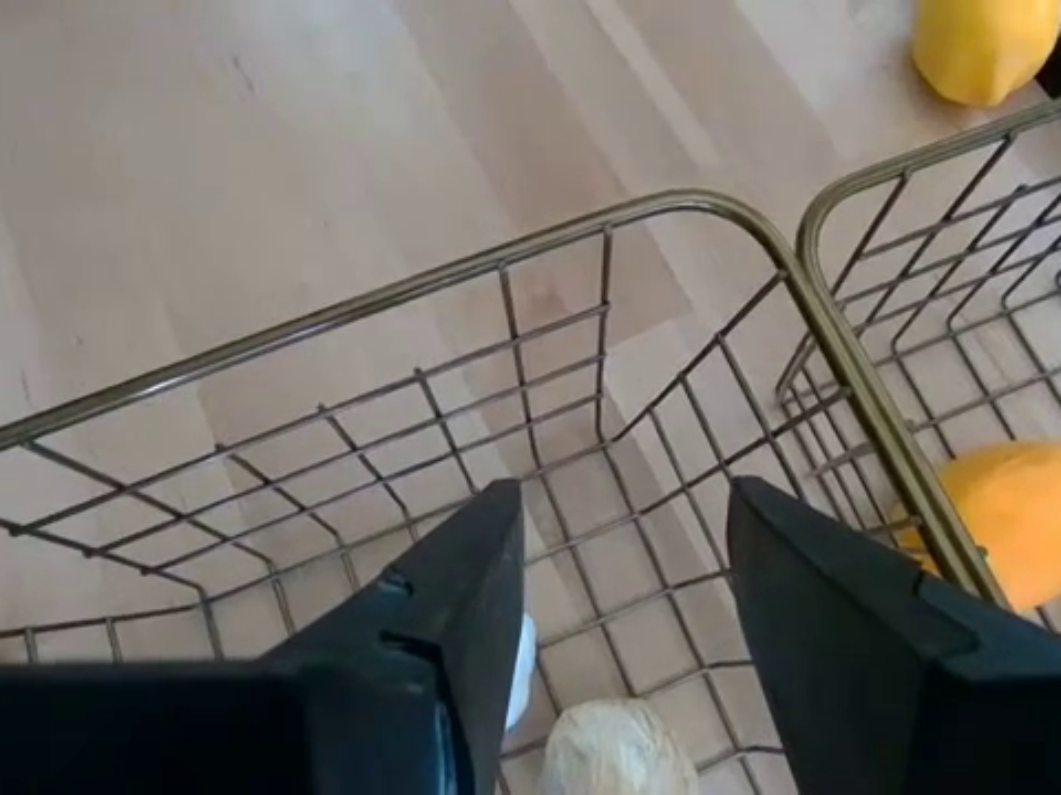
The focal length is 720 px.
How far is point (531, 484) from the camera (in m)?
0.271
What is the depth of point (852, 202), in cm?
30.7
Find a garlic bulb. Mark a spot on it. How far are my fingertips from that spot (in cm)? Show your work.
Where the fingertips would meet: at (618, 516), depth ≈ 10.9 cm
Garlic bulb: at (617, 754), depth ≈ 21.4 cm
Ahead = object depth − fingertip depth = 21.4 − 10.9 = 10.5 cm
Right of the fingertips ≈ 1.0 cm
Down from the fingertips ≈ 8.9 cm
Distance = √(ahead² + right² + down²) = √(10.5² + 1.0² + 8.9²) = 13.8 cm
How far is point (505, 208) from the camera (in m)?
0.304
